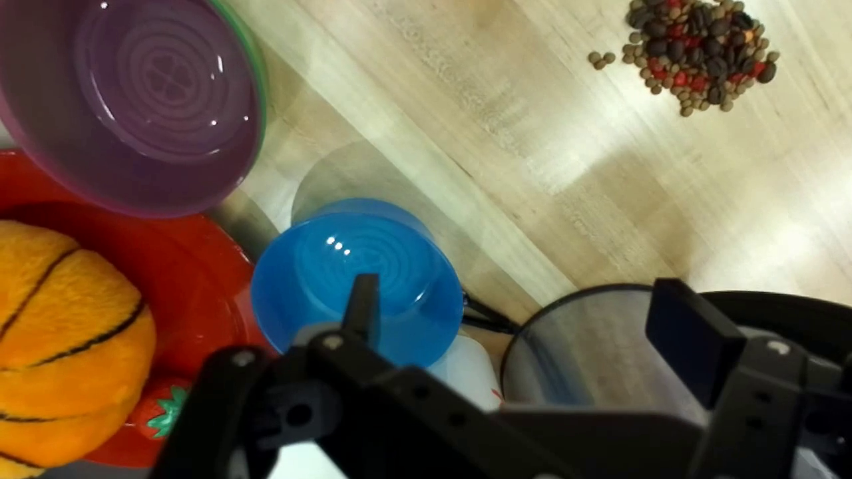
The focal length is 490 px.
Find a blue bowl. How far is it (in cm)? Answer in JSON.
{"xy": [373, 250], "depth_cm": 31.3}
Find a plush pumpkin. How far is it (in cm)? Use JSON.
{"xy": [67, 346], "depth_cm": 25.3}
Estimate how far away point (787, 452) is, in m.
0.077
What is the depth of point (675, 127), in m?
0.273
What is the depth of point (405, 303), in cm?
33.3
